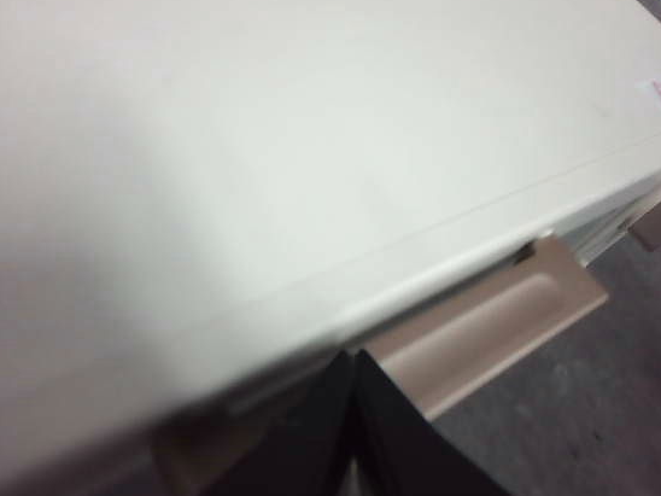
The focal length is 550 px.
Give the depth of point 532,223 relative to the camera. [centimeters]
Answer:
16.5 centimeters
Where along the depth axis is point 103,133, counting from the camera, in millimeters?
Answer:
147 millimeters
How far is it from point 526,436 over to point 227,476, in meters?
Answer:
0.325 meters
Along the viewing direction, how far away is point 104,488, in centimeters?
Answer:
13.1 centimeters
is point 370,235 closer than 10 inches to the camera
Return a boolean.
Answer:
true
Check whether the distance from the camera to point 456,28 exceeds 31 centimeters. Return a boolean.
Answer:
false
